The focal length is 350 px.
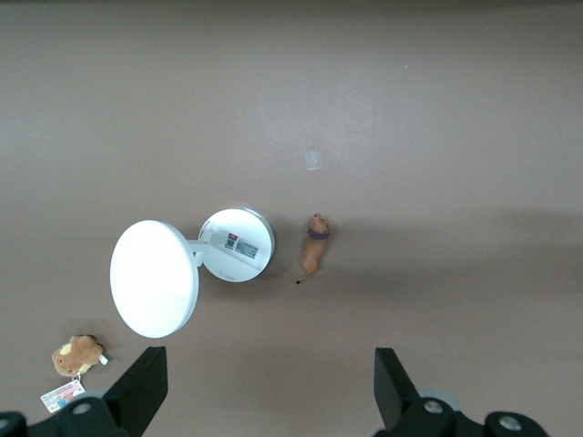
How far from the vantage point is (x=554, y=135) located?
0.52m

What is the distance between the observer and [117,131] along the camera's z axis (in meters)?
0.57

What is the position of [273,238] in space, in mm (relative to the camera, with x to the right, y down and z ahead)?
(-33, 27, 567)

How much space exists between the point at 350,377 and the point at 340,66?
50.6 cm

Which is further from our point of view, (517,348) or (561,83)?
(517,348)

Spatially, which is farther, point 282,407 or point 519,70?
point 282,407

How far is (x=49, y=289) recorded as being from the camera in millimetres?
626

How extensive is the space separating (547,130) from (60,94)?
0.76 meters

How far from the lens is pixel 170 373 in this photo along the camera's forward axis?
631mm

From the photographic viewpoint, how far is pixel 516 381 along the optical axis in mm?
578

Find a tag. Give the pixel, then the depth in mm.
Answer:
(62, 395), 650 mm

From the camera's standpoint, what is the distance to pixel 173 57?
548 mm

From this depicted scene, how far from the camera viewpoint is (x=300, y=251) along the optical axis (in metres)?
0.58

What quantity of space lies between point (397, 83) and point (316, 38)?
0.455ft

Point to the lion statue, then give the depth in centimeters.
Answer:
(315, 251), 52.2 centimeters

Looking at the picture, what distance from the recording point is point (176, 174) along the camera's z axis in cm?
57.5

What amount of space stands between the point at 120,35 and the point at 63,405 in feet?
2.17

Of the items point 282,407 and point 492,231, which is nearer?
point 492,231

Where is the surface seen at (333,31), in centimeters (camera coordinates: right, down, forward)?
(5.9, -28.5, 52.3)
